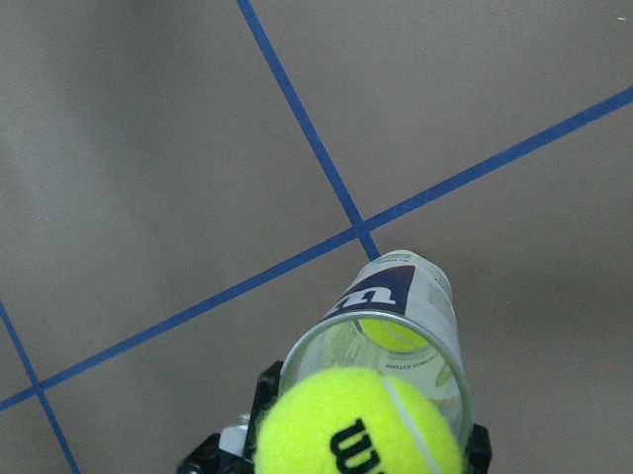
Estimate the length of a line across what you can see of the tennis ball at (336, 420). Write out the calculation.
True size: about 5.9 cm
Edges: (261, 420), (444, 420)
Size in the image = 444 - 261 = 183 px
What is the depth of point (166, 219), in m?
0.435
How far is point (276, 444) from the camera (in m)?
0.137
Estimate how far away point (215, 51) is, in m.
0.405
